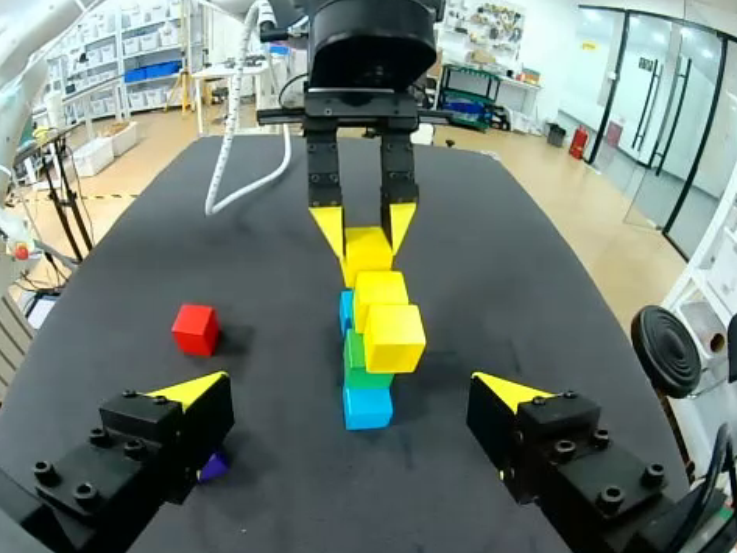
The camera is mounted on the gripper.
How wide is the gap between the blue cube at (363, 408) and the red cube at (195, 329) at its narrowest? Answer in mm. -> 117 millimetres
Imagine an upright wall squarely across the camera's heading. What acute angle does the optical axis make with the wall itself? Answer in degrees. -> 48°
